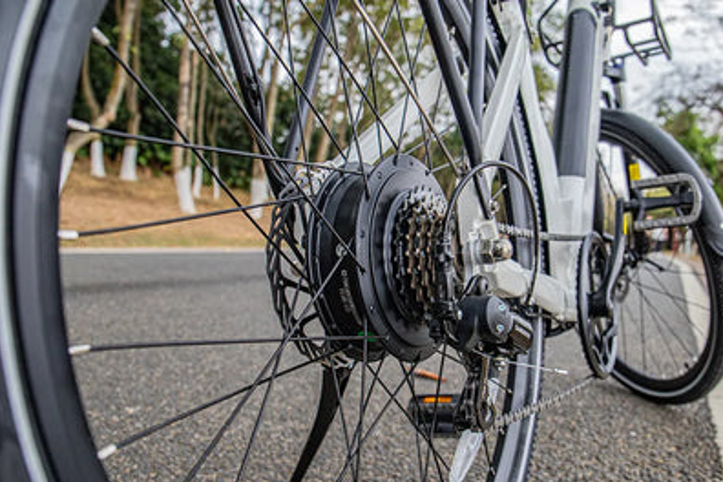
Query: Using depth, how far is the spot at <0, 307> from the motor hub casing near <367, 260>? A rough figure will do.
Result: About 32 centimetres.
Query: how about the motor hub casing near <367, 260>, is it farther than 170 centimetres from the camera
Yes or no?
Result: No.
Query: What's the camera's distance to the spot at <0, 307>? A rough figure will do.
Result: About 44 centimetres.
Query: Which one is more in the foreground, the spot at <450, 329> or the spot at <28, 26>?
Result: The spot at <28, 26>.
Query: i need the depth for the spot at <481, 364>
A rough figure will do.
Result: About 76 centimetres.
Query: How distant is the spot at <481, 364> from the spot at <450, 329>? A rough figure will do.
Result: About 7 centimetres.
